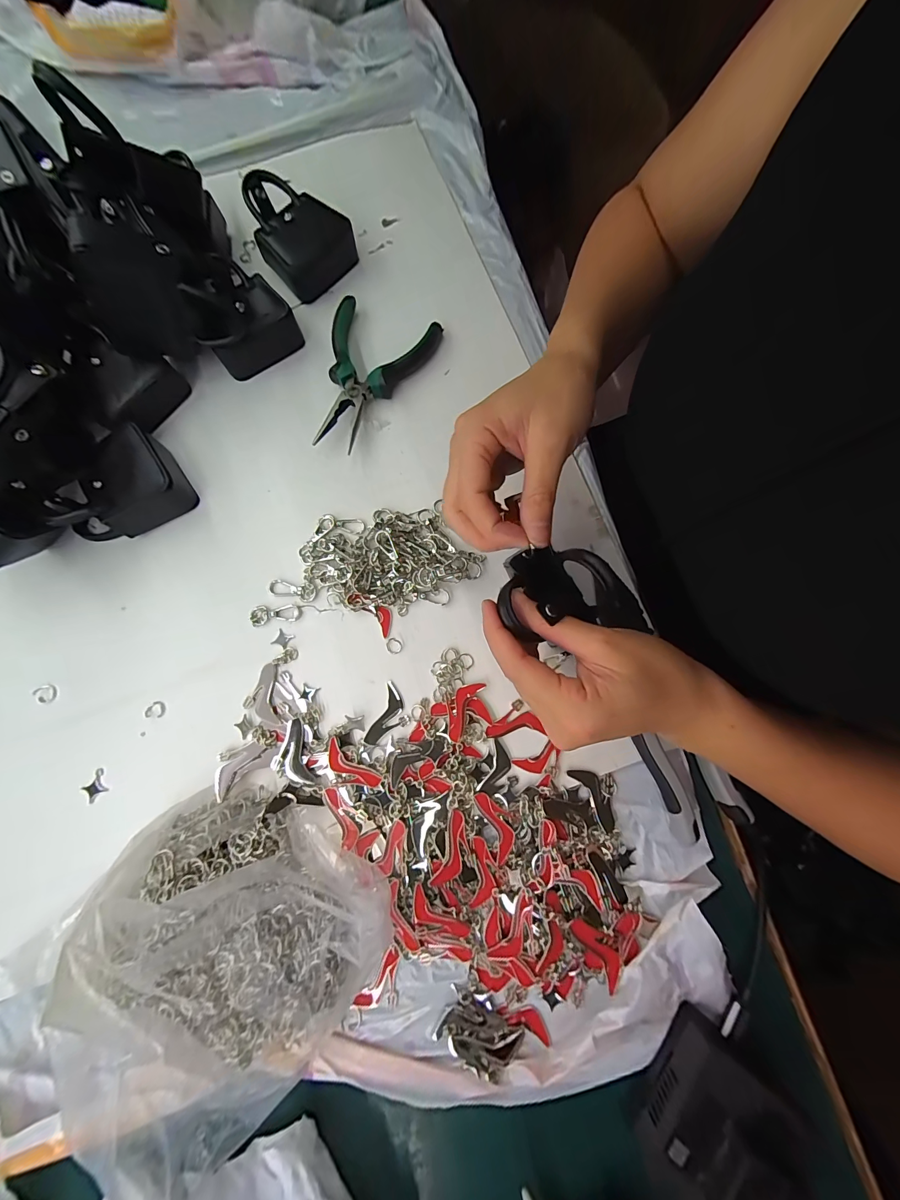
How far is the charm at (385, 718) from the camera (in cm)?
28.8
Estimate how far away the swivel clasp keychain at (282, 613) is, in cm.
30.5
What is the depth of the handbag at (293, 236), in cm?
36.4
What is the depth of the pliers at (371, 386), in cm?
34.3
